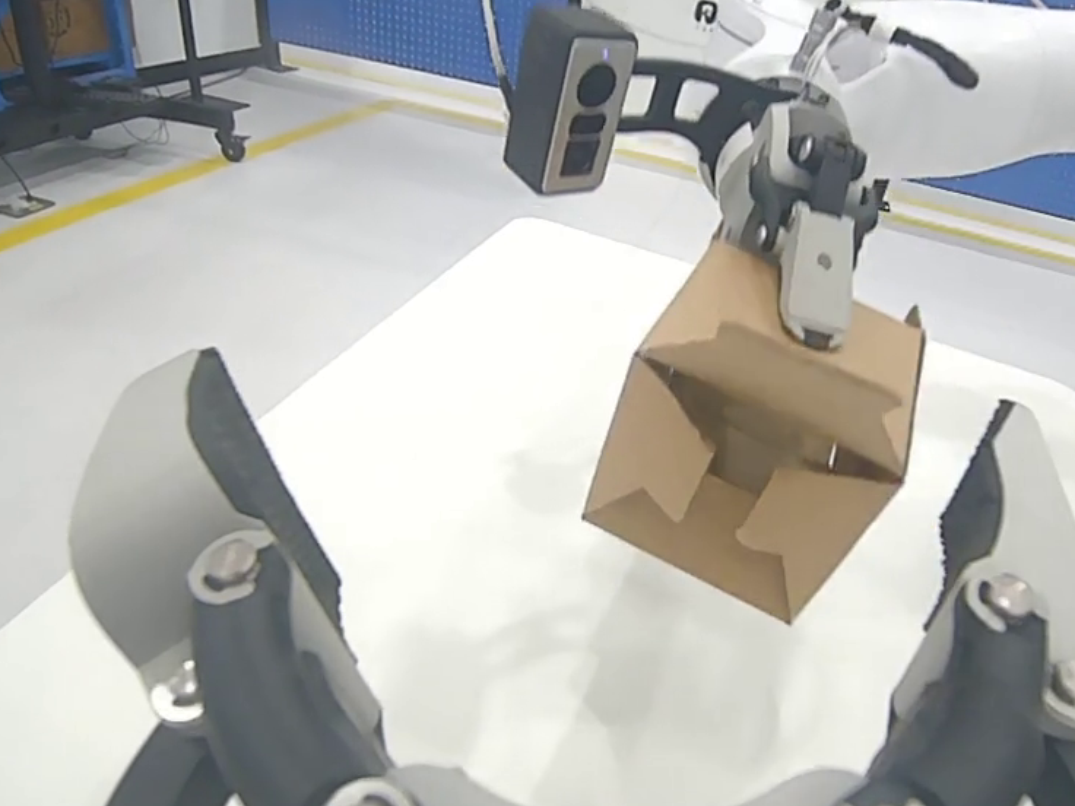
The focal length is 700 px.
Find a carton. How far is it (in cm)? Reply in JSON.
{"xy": [761, 450], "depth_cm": 20.1}
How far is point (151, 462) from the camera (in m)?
0.08
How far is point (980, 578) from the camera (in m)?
0.08
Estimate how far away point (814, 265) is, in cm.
22.4
